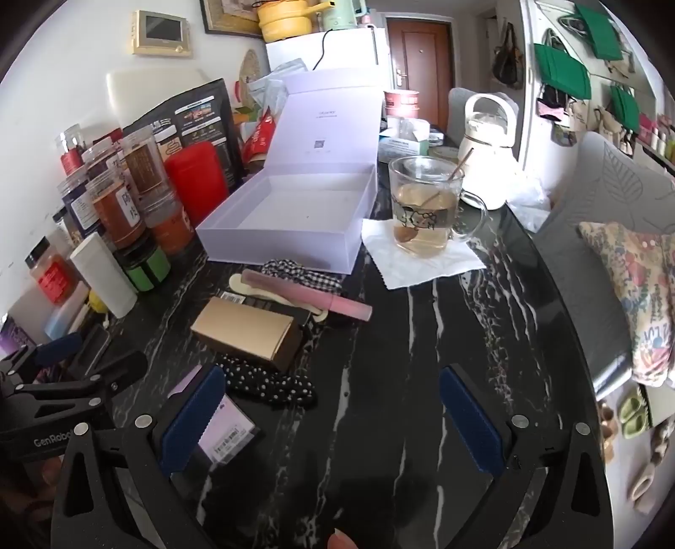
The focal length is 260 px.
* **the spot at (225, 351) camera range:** 23 cm.
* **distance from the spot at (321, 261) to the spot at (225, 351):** 15 cm.
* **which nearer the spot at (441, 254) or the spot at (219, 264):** The spot at (441, 254).
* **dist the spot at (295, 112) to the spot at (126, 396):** 59 cm.
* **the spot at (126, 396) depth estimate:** 21 cm.
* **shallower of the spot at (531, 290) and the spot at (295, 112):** The spot at (531, 290).
